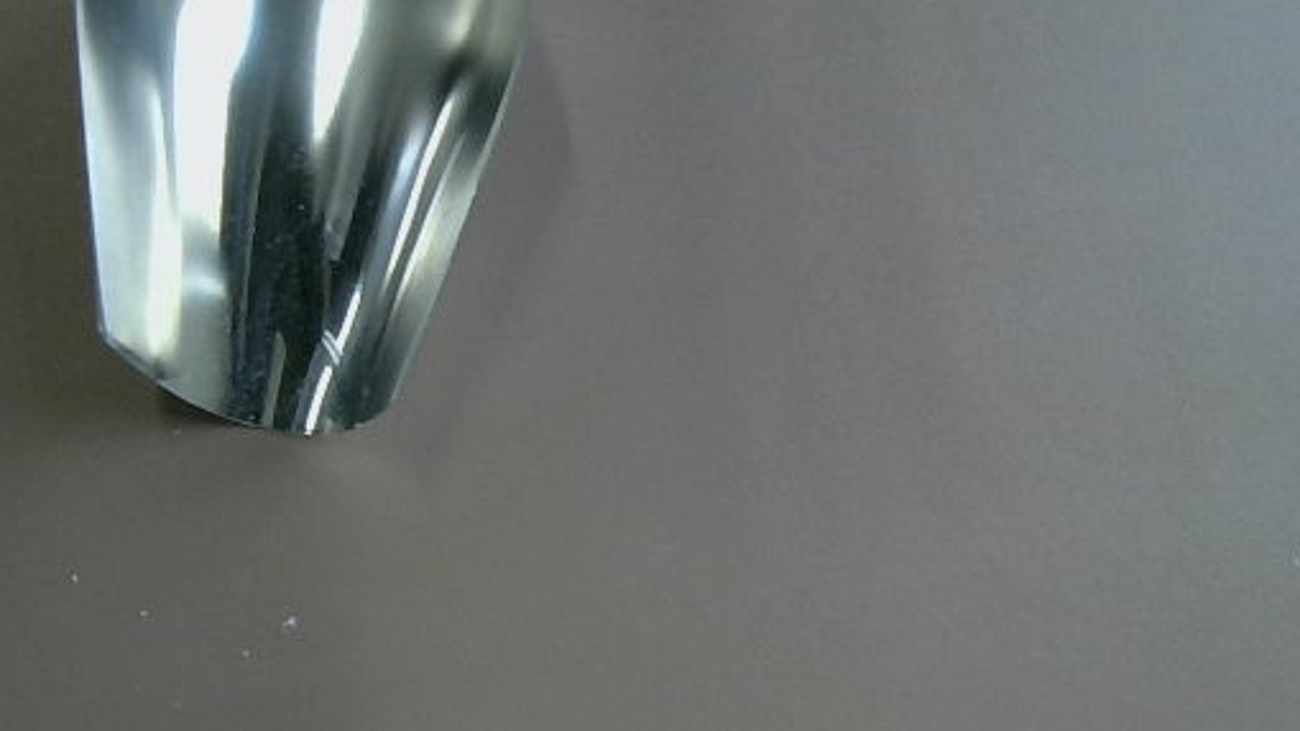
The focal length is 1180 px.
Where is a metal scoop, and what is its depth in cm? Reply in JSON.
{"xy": [300, 67], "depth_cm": 26.1}
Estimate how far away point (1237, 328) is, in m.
0.29
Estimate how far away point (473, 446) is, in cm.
28.7
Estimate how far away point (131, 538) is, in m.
0.29
